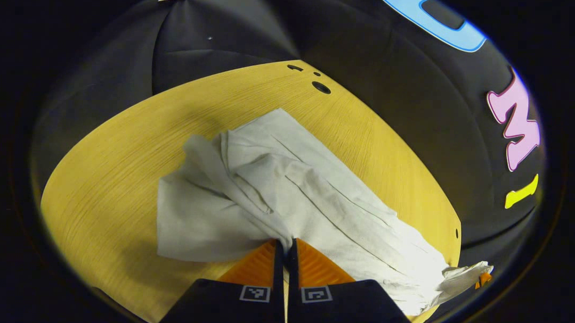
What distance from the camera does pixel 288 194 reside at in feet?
0.556

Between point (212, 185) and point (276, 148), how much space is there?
0.290ft

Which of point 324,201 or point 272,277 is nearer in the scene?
point 272,277

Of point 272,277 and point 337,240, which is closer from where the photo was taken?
point 272,277

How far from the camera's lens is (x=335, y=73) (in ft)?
1.514

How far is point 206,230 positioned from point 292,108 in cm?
24.3

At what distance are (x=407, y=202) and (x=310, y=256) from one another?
1.036 ft

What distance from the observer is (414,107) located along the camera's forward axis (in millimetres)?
369

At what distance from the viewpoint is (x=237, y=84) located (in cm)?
24.4

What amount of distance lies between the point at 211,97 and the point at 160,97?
0.243 feet

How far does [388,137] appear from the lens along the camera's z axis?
0.426 metres

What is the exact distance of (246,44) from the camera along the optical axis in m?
0.421

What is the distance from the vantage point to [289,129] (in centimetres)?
22.5

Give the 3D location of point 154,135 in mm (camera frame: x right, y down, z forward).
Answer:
(-139, -32, 137)

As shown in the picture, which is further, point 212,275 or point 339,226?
point 339,226

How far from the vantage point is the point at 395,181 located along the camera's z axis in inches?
12.33

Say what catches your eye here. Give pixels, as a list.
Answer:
- wooden table [106,185]

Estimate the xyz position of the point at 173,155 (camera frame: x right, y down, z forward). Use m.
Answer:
(-0.110, -0.007, 0.139)
